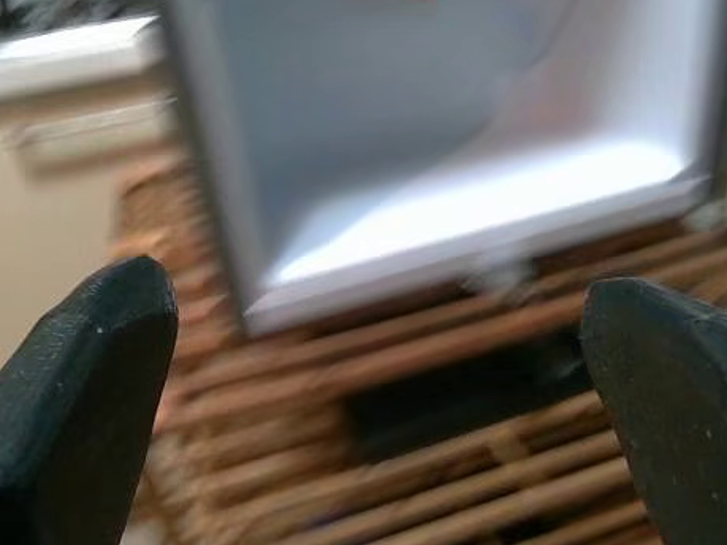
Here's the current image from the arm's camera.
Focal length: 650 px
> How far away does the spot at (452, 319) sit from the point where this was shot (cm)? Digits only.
50.7
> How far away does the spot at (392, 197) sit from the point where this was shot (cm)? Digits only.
55.4
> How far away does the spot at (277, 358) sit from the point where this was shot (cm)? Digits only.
46.7
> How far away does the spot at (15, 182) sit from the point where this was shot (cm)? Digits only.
80.0
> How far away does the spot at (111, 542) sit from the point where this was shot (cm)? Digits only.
7.7
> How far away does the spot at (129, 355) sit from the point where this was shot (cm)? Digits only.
7.8
